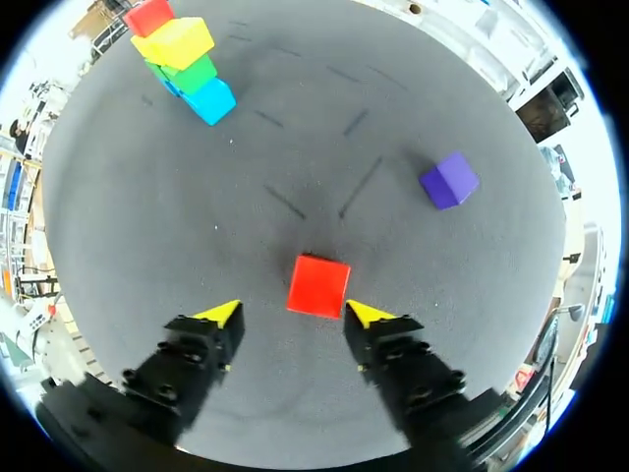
From the camera's view, would pushing the loose red cube at column 319, row 285 on its right side make it slide toward the purple cube at column 449, row 179? no
After mirroring the image top-to-bottom, is the purple cube at column 449, row 179 on the left or right side? right
